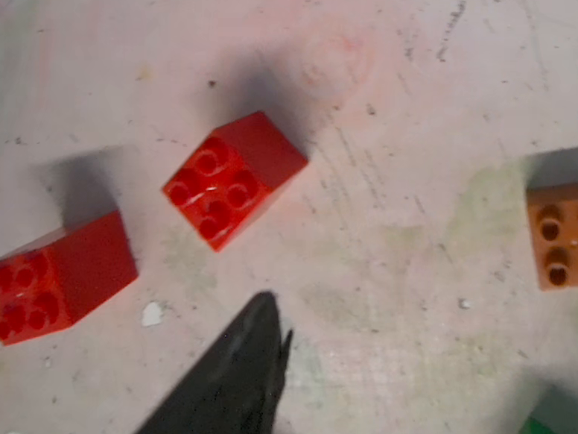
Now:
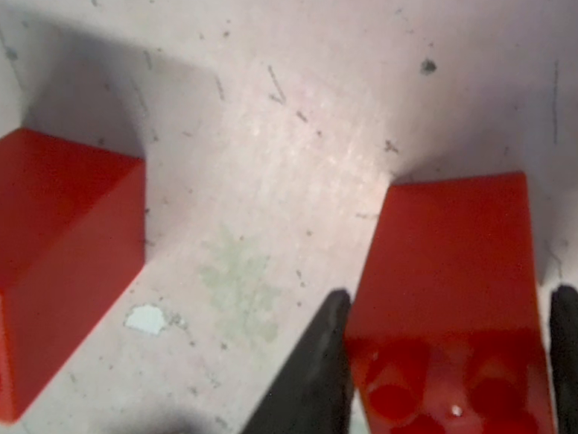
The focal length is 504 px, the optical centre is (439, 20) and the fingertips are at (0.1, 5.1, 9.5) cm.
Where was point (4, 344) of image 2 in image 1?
[55, 278]
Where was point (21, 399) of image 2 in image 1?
[73, 316]
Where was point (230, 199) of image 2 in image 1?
[162, 207]
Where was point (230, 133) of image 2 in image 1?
[148, 170]
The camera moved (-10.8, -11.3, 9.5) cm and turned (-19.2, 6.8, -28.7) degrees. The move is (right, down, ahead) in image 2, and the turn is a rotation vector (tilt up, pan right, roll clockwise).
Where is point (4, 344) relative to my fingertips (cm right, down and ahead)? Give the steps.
In image 1: (55, 278)
Lens distortion: small
Without the rotation = (55, 278) rotated by (19.2, -6.8, 28.7) degrees = (-68, -122)
Parallax in y = -122 - 344 = -466 px
Pixels from centre = -122 - 20 = -142 px
Depth = (focal length * move down - pixels from centre * move ahead) / parallax = (504 * (-11.3) - (-142) * 9.5) / (-466) = (-5695.2 - (-1349)) / (-466) = -4346.2 / (-466) = 9.3 cm
Right of the camera ≈ -8.1 cm
Down from the camera ≈ 5.6 cm
Offset = (right, down, depth) - fingertips = (-8.1, 5.6, 9.3) - (0.1, 5.1, 9.5) = (-8.2, 0.5, -0.2) cm
Is that point where the fingertips would close? no
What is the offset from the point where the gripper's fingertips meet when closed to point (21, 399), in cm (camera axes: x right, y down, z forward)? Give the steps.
In image 1: (73, 316)
Lens distortion: small
Without the rotation = (73, 316) rotated by (19.2, -6.8, 28.7) degrees = (-57, -77)
Parallax in y = -77 - 399 = -476 px
Pixels from centre = -77 - 20 = -97 px
Depth = (focal length * move down - pixels from centre * move ahead) / parallax = (504 * (-11.3) - (-97) * 9.5) / (-476) = (-5695.2 - (-921.5)) / (-476) = -4773.7 / (-476) = 10.0 cm
Right of the camera ≈ -8.4 cm
Down from the camera ≈ 7.0 cm
Offset = (right, down, depth) - fingertips = (-8.4, 7.0, 10.0) - (0.1, 5.1, 9.5) = (-8.5, 1.9, 0.5) cm
Is that point where the fingertips would close? no
